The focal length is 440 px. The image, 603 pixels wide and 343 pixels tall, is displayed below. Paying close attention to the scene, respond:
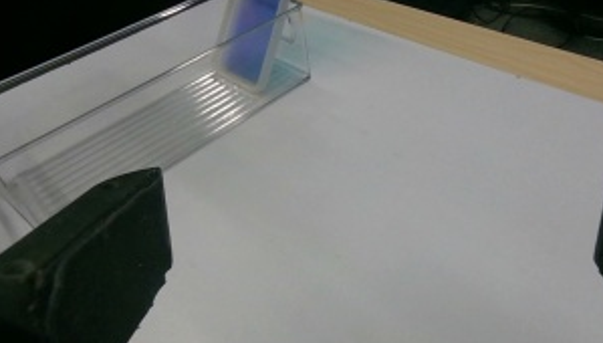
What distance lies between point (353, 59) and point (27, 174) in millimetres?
295

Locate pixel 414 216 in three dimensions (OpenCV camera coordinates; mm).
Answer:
(73, 29, 277)

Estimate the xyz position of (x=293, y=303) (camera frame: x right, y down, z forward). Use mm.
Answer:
(-4, 74, 249)

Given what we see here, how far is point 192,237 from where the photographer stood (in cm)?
29.5

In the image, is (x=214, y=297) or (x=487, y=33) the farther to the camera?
(x=487, y=33)

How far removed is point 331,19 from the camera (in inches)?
19.29

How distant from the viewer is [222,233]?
0.964ft

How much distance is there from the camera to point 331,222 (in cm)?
28.5

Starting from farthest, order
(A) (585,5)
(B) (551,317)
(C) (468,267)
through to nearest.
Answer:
(A) (585,5), (C) (468,267), (B) (551,317)

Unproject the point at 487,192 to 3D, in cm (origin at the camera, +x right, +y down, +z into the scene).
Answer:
(12.2, 1.4, 27.9)

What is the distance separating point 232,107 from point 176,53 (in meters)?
0.13

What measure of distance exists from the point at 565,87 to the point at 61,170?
43.4cm

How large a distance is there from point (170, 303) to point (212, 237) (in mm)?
49

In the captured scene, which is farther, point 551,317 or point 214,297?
point 214,297

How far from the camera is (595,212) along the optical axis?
0.25 metres

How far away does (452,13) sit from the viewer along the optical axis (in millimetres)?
1599

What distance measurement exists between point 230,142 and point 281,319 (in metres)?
0.16

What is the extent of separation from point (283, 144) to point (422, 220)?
129 mm

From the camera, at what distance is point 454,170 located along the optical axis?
0.30m

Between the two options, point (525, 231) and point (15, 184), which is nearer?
point (525, 231)

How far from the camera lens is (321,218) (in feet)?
0.95

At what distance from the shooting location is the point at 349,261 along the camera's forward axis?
26.2cm

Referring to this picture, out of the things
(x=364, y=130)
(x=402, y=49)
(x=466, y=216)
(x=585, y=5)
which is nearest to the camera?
(x=466, y=216)
